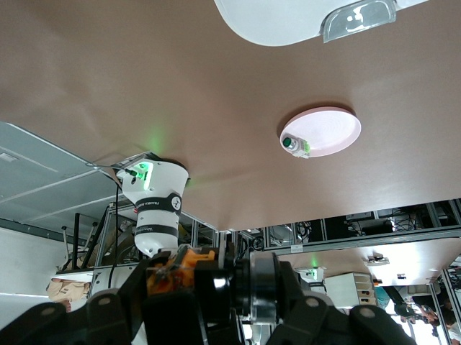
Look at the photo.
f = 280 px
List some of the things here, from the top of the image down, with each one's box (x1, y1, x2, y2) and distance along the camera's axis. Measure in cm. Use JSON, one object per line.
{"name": "white plate", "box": [215, 0, 427, 46], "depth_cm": 26.4}
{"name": "white plate", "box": [279, 107, 361, 157], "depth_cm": 64.8}

